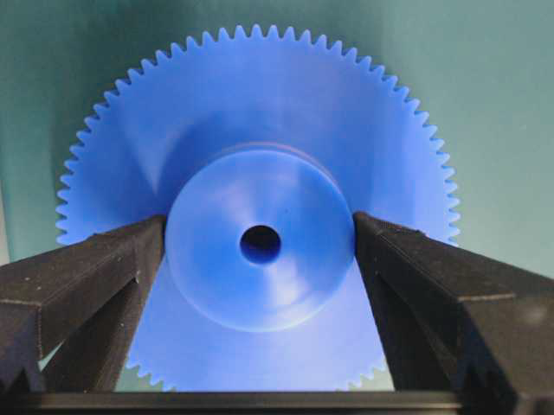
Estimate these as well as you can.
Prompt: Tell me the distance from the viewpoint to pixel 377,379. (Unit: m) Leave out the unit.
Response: 0.201

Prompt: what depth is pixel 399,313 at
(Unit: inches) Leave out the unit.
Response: 5.3

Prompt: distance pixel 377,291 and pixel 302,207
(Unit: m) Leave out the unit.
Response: 0.031

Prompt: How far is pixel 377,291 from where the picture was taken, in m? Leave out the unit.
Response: 0.141

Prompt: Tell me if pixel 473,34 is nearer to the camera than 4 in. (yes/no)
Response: No

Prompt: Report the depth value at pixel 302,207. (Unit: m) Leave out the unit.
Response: 0.153

